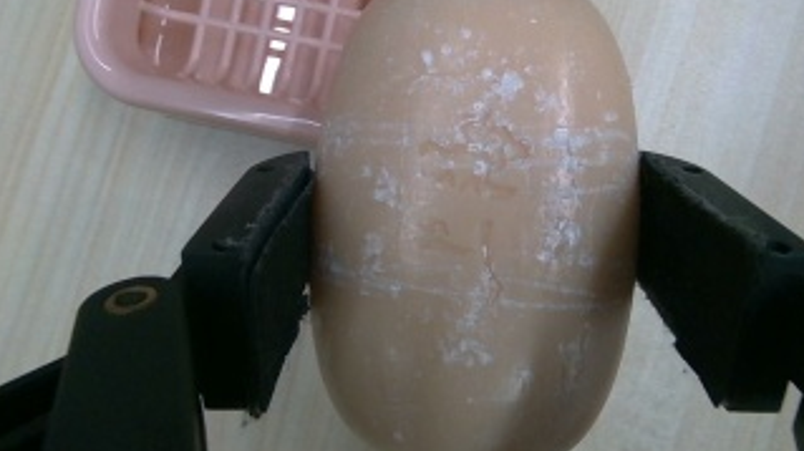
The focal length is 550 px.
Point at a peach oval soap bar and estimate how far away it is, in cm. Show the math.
Position in the image: (477, 159)
Opposite edges: (316, 206), (636, 218)
Span in the image = √((636 − 316)² + (218 − 206)²) = 320 px
Real span ≈ 5.0 cm
Depth = focal length × real span / span in the image = 550 × 5.0 / 320 = 8.6 cm
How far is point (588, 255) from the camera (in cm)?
8.0
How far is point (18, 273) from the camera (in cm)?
16.6
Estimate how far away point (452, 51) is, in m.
0.081
